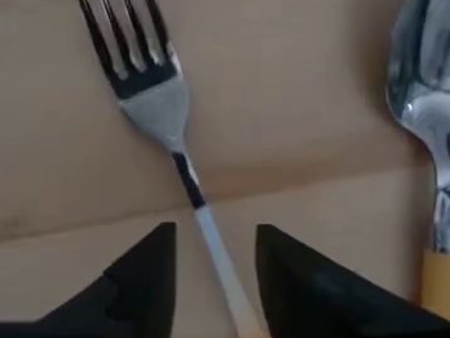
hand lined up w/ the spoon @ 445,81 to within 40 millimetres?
No.
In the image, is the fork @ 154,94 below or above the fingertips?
Above.
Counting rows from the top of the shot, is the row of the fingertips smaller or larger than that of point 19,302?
Smaller.
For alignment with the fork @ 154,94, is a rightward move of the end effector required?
No.
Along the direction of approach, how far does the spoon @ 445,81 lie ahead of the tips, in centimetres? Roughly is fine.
About 3 centimetres.
